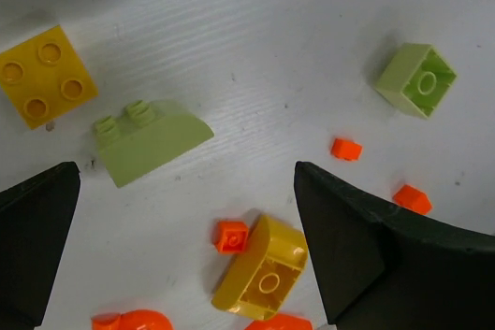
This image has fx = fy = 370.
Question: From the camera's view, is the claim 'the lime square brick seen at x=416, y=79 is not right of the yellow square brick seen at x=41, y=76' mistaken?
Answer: yes

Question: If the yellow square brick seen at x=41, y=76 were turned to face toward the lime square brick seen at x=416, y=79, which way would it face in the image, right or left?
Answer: right

